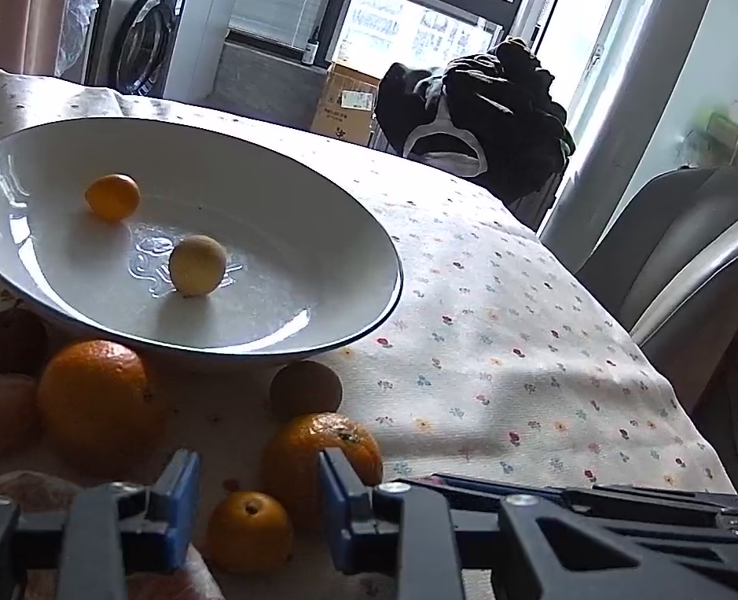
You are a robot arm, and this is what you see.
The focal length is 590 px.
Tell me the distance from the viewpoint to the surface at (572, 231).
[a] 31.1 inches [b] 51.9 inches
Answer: [b]
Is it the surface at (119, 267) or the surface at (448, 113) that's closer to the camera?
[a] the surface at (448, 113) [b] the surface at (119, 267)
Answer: [b]
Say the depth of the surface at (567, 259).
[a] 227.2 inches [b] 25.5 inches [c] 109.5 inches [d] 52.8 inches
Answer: [d]
